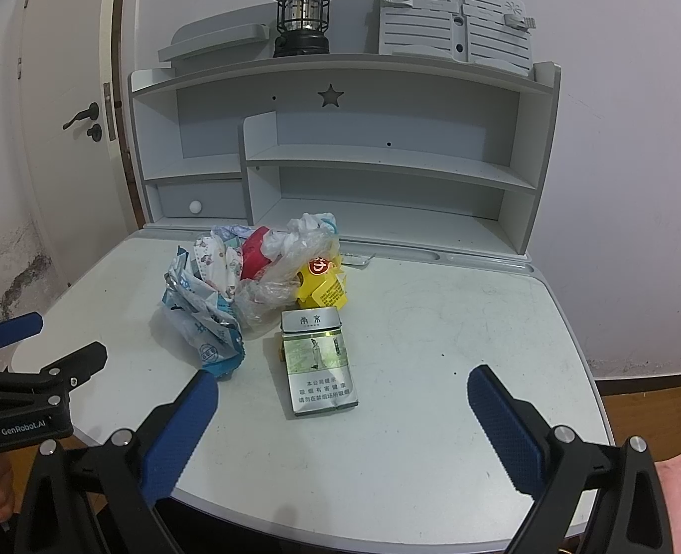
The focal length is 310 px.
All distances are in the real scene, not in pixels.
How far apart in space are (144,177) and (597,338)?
4.375ft

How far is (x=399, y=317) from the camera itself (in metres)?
0.341

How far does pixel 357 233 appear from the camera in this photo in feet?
1.642

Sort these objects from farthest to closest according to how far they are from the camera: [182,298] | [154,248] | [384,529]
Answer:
1. [154,248]
2. [182,298]
3. [384,529]

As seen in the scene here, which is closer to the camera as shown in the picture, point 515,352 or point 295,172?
point 515,352

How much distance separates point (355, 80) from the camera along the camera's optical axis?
1.566ft

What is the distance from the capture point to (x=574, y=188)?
51.6cm

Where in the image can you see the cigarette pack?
(320, 365)

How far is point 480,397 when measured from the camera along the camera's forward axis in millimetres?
93

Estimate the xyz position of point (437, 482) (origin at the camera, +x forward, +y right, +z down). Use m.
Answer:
(0.186, 0.074, 0.155)

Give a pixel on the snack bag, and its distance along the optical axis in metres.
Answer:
[203, 315], 0.263 metres

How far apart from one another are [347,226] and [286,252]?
0.246 metres

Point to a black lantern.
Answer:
[301, 16]

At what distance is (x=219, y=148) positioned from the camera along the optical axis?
593 millimetres

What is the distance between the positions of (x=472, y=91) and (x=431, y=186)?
20.9cm

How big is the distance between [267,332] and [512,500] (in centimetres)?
28.7

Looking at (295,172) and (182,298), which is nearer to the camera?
(182,298)

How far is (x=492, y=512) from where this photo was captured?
0.157 meters

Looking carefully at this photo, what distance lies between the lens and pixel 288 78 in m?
0.492

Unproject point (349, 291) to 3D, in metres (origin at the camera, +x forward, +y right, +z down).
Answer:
(0.379, 0.012, 0.018)
